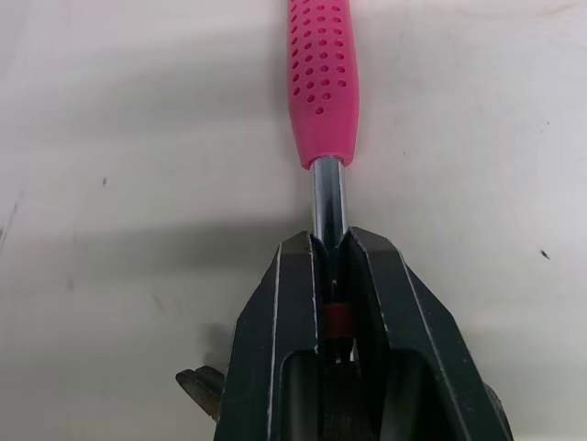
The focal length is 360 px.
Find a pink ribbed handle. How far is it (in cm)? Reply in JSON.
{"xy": [323, 80], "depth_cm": 10.7}
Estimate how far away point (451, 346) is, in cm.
5.8
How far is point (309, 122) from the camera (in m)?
0.105
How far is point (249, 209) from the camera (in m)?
0.110
